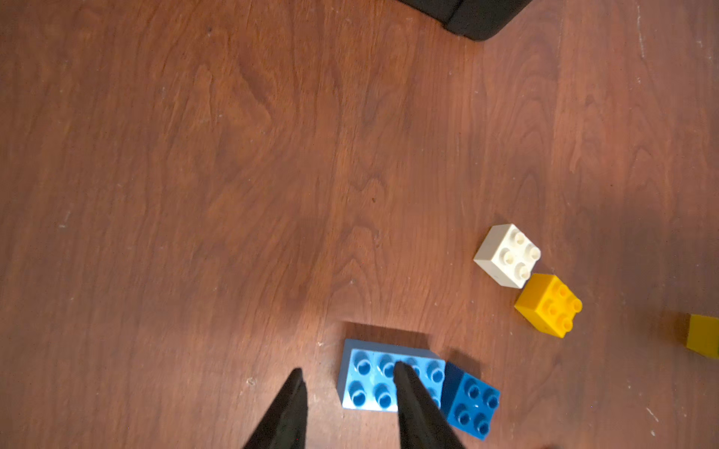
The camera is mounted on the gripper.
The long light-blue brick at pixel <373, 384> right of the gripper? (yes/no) yes
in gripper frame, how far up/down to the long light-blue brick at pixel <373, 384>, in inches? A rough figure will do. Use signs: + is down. 2
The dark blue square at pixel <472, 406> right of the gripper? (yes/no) yes
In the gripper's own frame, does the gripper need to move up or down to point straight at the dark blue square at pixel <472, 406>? down
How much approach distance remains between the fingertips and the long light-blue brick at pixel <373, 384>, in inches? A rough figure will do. 1
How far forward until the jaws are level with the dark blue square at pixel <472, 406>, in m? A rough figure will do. 0.03
